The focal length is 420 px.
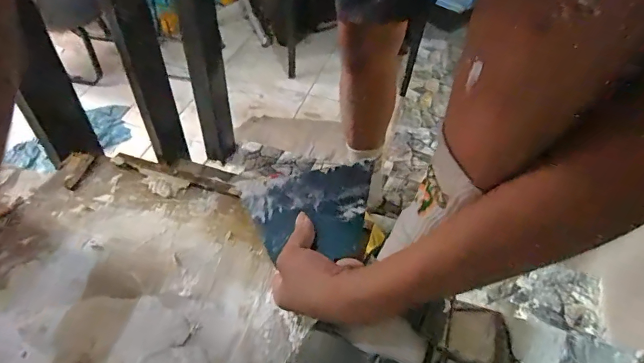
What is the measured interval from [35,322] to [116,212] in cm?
14.8

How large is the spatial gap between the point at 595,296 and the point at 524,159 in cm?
58.7

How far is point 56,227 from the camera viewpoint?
46.6 centimetres

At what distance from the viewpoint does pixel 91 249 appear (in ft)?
1.462

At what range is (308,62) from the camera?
5.884 ft

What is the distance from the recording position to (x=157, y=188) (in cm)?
51.8

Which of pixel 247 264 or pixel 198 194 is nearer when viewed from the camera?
pixel 247 264

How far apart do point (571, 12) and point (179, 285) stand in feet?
1.414

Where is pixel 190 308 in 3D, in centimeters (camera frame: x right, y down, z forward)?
(-12.9, 12.5, 40.9)

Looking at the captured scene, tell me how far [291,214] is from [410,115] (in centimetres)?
107.3

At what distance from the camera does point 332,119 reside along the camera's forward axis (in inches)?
61.67

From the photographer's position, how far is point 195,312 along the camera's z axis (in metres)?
0.406

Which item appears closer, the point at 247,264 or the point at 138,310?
the point at 138,310

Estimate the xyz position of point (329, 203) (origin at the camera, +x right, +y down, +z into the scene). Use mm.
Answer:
(7, 22, 413)

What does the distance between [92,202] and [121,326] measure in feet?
0.595

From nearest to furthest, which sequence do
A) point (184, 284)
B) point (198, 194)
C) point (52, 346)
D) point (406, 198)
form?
point (52, 346)
point (184, 284)
point (198, 194)
point (406, 198)

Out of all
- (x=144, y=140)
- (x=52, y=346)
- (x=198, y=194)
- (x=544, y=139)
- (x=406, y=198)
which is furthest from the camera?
(x=144, y=140)

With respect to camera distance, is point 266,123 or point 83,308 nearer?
point 83,308

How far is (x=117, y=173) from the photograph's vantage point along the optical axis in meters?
0.528

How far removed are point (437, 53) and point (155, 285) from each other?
4.906 ft

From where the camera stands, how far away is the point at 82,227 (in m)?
0.469

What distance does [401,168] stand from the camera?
1185 mm

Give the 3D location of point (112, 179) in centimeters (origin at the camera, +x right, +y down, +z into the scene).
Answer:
(-26.2, -0.2, 52.2)
